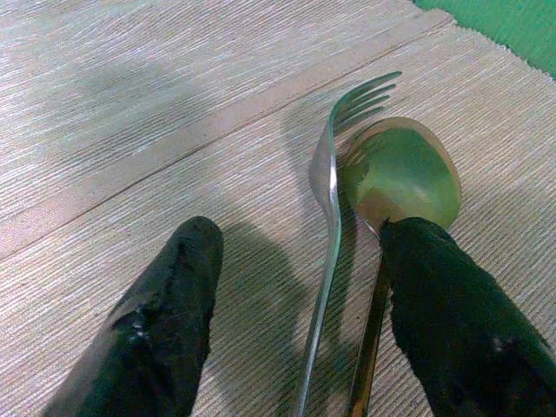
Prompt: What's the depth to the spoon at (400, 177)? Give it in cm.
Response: 12.3

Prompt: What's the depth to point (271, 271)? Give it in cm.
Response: 11.3

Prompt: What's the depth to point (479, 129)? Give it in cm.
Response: 14.7

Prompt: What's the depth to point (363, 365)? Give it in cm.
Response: 9.5

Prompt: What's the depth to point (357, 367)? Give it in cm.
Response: 9.6

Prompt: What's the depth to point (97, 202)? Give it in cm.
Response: 12.3

